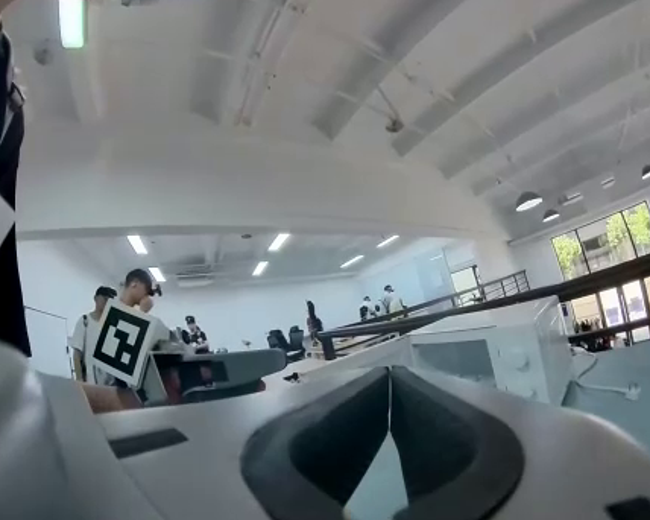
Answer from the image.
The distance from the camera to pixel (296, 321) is 581 cm.
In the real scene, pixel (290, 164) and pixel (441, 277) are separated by 414 cm, point to point.
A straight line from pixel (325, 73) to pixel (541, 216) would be 595 cm long.
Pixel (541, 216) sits 412 cm from the camera.
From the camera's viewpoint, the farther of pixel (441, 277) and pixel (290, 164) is pixel (441, 277).
